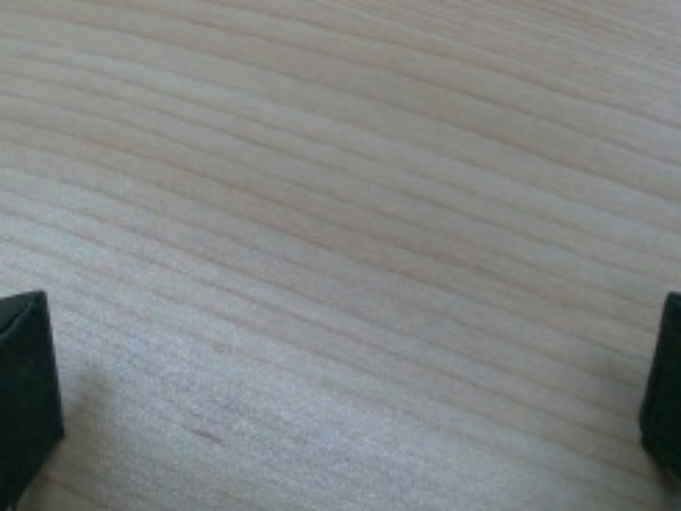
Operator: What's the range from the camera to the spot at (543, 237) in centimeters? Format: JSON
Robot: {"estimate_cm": 11.4}
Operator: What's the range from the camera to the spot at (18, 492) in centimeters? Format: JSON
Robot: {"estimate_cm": 6.9}
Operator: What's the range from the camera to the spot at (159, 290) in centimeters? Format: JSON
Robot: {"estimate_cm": 10.4}
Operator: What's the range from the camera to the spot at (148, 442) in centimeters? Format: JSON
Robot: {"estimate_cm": 9.1}
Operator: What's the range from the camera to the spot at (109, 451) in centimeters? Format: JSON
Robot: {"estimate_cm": 9.0}
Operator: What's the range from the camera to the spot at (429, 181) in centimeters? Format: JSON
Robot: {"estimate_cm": 11.8}
